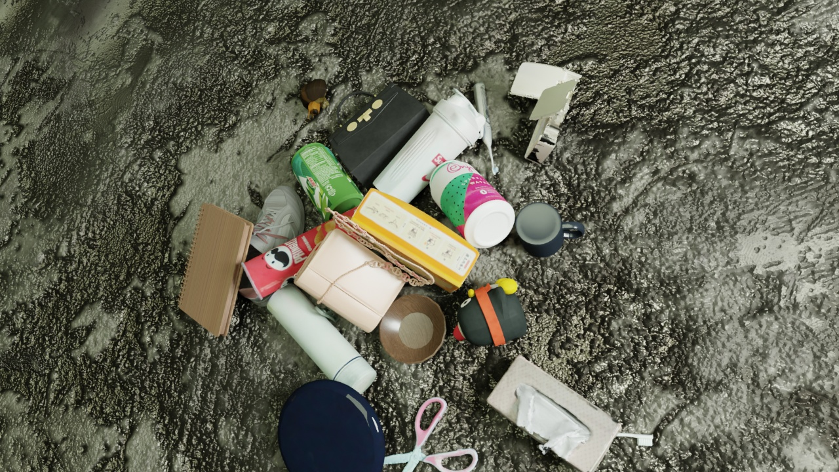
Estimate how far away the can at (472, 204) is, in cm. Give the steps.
Endpoints: (434, 168), (504, 238)
Physical size ≈ 16.4 cm
Size in pixels = √((504 − 434)² + (238 − 168)²) = 99 px
Focal length ≈ 600 px
Depth = focal length × physical size ÷ size in pixels = 600 × 16.4 ÷ 99 = 99.4 cm
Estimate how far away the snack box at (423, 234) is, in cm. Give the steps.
Endpoints: (364, 196), (468, 275)
Physical size ≈ 21.0 cm
Size in pixels = √((468 − 364)² + (275 − 196)²) = 131 px
Depth = focal length × physical size ÷ size in pixels = 600 × 21.0 ÷ 131 = 96.2 cm
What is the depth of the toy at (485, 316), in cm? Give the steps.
Endpoints: (453, 330), (526, 330)
Physical size ≈ 11.6 cm
Size in pixels = 526 − 453 = 73 px
Depth = focal length × physical size ÷ size in pixels = 600 × 11.6 ÷ 73 = 95.3 cm
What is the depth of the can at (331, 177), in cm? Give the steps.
Endpoints: (302, 147), (346, 211)
Physical size ≈ 14.4 cm
Size in pixels = √((346 − 302)² + (211 − 147)²) = 78 px
Depth = focal length × physical size ÷ size in pixels = 600 × 14.4 ÷ 78 = 110.8 cm
